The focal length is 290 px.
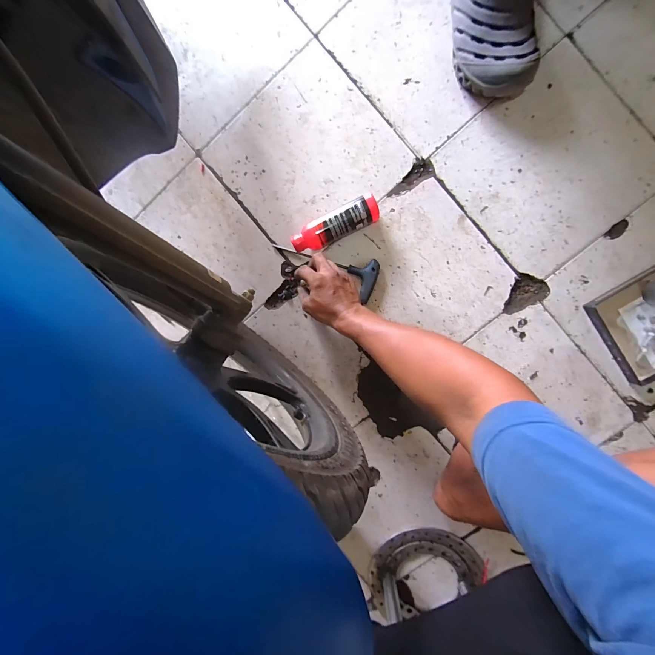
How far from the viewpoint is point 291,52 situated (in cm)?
53.2

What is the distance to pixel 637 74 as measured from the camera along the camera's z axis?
0.476m

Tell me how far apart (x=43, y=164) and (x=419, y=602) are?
0.842 m

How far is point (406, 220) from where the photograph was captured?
535 millimetres

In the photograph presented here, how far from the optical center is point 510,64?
1.471ft

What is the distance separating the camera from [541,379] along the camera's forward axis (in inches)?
20.66

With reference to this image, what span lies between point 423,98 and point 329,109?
16.6 cm

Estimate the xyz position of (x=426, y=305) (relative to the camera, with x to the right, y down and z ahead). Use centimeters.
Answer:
(18.4, -4.0, 54.2)

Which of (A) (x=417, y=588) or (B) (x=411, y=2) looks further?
(A) (x=417, y=588)

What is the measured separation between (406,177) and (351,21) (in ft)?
0.946

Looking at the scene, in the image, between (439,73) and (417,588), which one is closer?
(439,73)

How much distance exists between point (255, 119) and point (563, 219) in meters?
0.583

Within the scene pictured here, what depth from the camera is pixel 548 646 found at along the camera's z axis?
0.247m

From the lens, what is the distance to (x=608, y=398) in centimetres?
52.5

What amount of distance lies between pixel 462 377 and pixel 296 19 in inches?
26.55

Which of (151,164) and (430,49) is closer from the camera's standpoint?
(430,49)

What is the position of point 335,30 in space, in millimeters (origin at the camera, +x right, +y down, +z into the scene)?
(14, -529, 522)

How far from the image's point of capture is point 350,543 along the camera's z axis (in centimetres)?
58.3

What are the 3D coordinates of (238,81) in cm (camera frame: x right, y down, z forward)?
(-16.6, -45.9, 54.7)

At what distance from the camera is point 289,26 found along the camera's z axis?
529mm

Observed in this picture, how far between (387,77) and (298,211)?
0.912ft
